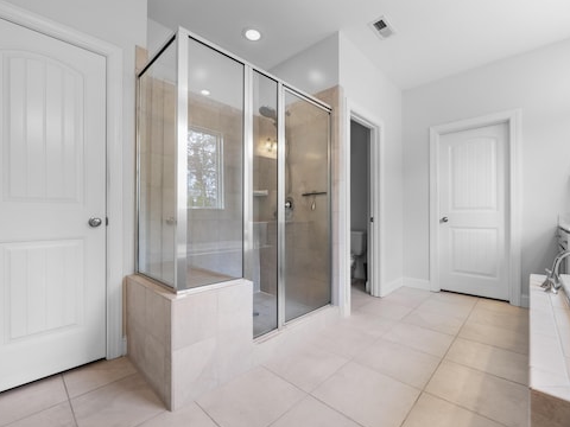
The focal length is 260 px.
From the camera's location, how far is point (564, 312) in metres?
1.32

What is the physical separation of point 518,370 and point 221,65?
2.62 m

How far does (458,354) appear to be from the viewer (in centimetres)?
174

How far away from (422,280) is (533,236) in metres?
1.18

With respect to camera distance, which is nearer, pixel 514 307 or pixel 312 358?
pixel 312 358

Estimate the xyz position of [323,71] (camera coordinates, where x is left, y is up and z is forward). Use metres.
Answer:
(-0.37, 1.35, 2.52)

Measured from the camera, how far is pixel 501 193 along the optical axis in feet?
9.17

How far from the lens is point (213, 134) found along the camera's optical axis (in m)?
1.67

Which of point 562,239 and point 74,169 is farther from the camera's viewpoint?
point 562,239

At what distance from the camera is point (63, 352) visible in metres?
1.53

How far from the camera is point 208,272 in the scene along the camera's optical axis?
1572 mm

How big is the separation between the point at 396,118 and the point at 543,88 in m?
1.36

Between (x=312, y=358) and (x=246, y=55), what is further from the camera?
(x=246, y=55)

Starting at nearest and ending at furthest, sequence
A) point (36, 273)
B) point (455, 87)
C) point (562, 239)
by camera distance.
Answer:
point (36, 273)
point (562, 239)
point (455, 87)

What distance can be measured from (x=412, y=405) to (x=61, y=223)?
84.3 inches

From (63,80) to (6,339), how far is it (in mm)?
1456

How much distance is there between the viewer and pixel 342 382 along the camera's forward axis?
57.3 inches

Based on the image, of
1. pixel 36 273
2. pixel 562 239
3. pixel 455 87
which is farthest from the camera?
pixel 455 87

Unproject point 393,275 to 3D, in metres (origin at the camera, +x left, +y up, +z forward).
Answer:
(-1.34, -0.77, 3.22)

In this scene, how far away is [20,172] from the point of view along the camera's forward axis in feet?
4.64

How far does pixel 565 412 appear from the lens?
68 centimetres

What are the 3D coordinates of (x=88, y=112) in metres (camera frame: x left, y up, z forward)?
(1.20, 0.62, 1.63)

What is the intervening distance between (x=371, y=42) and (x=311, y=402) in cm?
296
